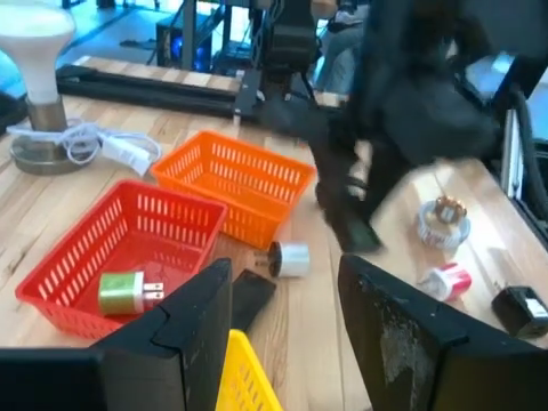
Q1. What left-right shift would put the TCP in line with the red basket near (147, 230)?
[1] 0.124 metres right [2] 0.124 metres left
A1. [2]

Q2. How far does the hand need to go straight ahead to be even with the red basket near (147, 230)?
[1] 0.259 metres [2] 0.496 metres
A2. [1]

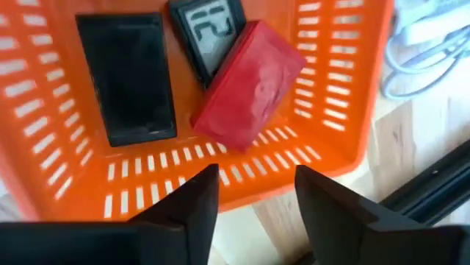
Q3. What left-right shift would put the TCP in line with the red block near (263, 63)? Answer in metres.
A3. 0.003 metres right

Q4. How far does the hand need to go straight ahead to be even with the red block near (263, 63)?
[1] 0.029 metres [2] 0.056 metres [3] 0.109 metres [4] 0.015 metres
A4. [1]

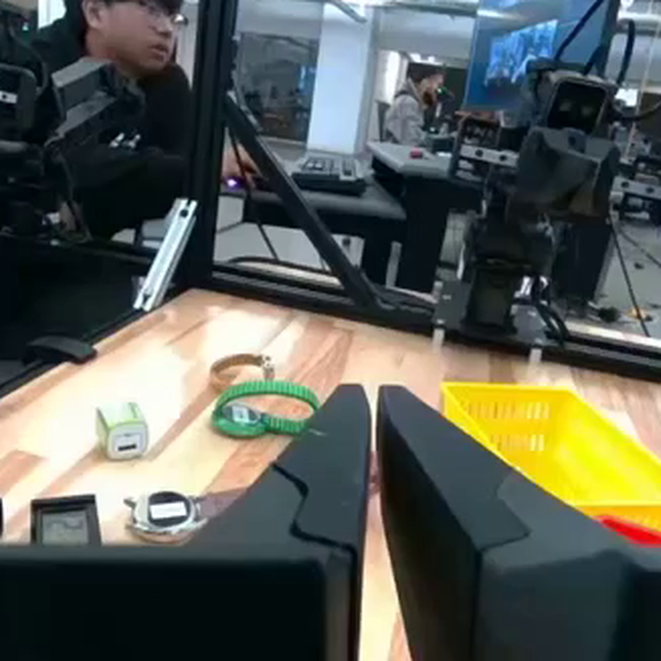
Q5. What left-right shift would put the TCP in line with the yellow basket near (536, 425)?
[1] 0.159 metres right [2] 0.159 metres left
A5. [1]

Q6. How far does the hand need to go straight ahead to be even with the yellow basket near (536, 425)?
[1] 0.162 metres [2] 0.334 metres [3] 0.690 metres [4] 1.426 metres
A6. [2]

